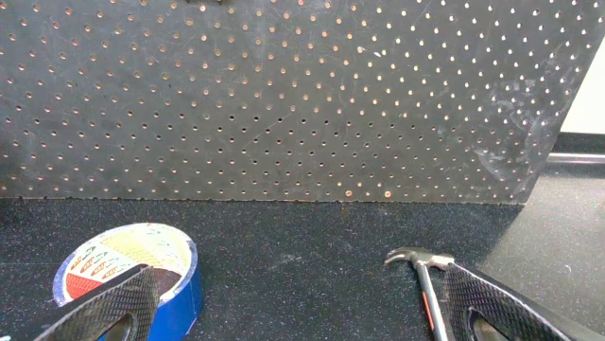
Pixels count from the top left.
A tool is carried from the tape roll at pixel 156,245 straight over to the hammer at pixel 417,255. Does it head left or right in the picture?
Answer:
Right.
If someone named the wrong side of the tape roll at pixel 156,245 for the hammer at pixel 417,255 from the camera's view, which side would the error say: right or left?
Answer:
Left.
